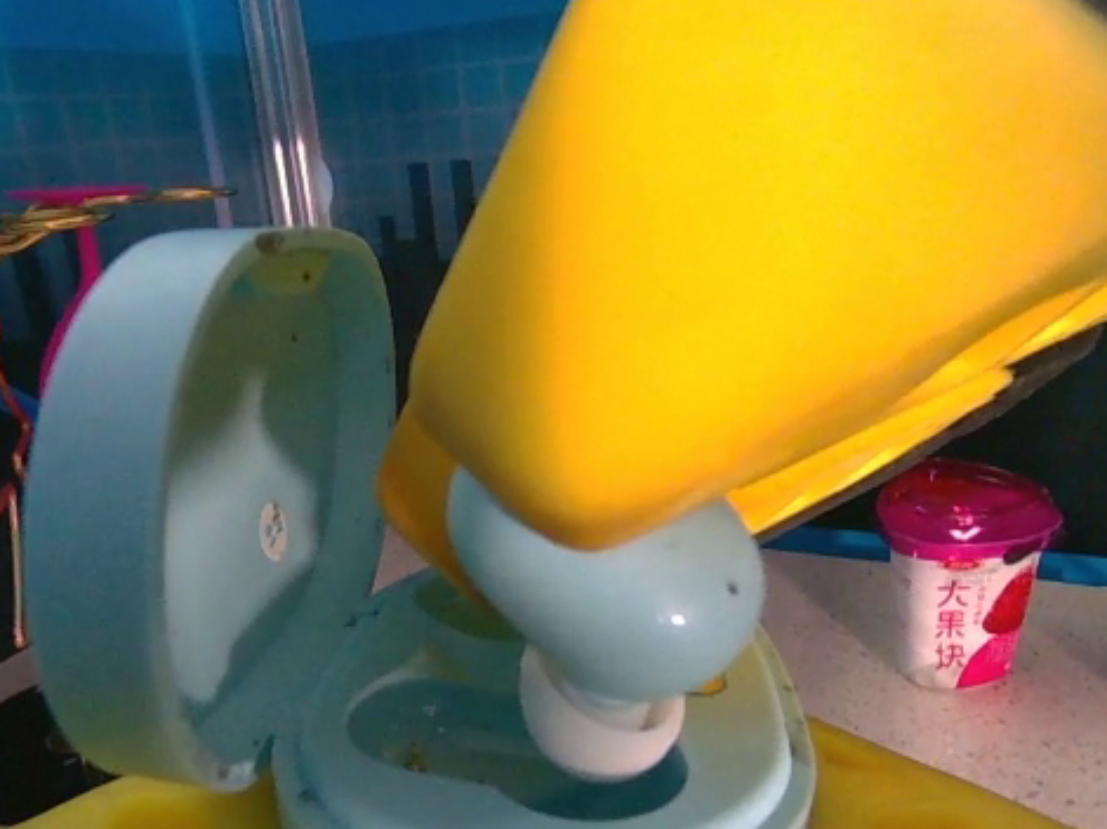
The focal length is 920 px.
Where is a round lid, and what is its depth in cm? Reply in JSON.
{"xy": [217, 406], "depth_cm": 7.2}
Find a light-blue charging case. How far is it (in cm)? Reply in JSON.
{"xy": [217, 646], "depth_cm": 6.9}
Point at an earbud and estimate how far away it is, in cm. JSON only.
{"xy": [637, 622], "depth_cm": 5.0}
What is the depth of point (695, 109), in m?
0.04
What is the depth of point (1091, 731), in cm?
46.8
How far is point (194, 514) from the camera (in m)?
0.07
